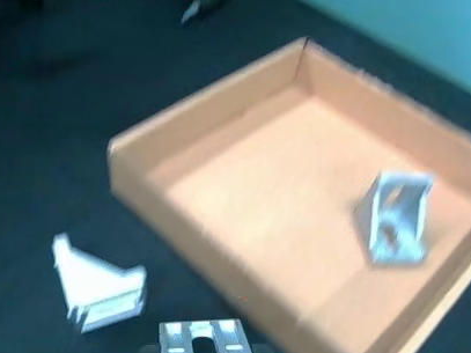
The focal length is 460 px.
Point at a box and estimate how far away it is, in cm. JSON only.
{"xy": [249, 174], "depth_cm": 33.0}
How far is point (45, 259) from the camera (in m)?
0.277
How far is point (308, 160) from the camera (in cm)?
34.5
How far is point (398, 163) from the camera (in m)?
0.351
